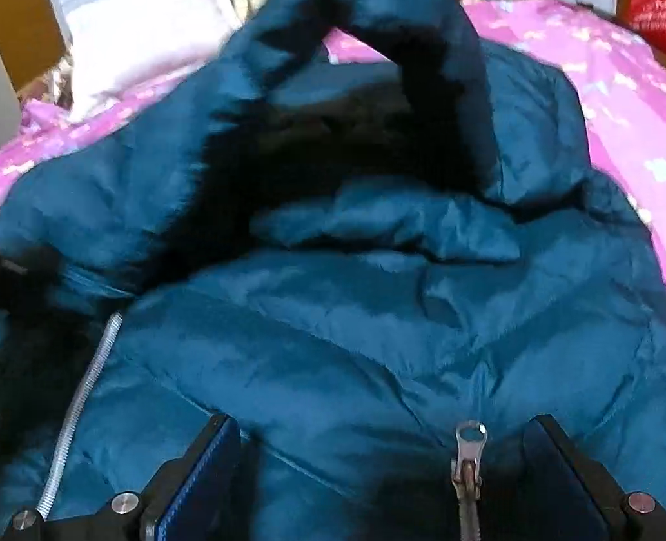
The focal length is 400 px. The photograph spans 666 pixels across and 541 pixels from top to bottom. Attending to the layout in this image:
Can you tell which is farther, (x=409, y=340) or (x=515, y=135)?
(x=515, y=135)

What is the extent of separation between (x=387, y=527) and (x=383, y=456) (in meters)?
0.024

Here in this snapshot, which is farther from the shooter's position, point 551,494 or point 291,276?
point 291,276

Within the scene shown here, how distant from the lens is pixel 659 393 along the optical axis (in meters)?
0.102

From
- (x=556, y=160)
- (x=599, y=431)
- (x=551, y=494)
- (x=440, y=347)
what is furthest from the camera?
(x=556, y=160)

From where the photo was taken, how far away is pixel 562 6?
0.675m

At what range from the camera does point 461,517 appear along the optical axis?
0.098 meters

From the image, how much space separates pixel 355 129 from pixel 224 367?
5.10 inches

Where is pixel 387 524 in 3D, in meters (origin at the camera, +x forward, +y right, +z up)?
(0.103, 0.015, -0.077)

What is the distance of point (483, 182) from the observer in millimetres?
171

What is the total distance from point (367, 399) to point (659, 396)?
10.9cm

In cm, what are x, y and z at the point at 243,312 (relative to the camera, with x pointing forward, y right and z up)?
(17.3, -4.0, -1.8)

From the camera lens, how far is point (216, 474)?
9.0 cm

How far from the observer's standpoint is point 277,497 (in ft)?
0.371

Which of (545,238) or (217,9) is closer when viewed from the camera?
(545,238)

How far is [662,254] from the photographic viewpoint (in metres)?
0.177

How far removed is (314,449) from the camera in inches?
4.82

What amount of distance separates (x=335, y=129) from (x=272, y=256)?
0.237 feet

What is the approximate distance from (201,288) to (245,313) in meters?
0.036

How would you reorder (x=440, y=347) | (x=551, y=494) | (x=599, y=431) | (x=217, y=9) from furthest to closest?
1. (x=217, y=9)
2. (x=440, y=347)
3. (x=599, y=431)
4. (x=551, y=494)

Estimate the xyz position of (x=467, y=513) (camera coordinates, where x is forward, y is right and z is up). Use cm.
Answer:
(9.8, 3.9, -7.2)

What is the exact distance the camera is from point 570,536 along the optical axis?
0.063 metres

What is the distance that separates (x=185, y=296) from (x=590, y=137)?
0.330 meters
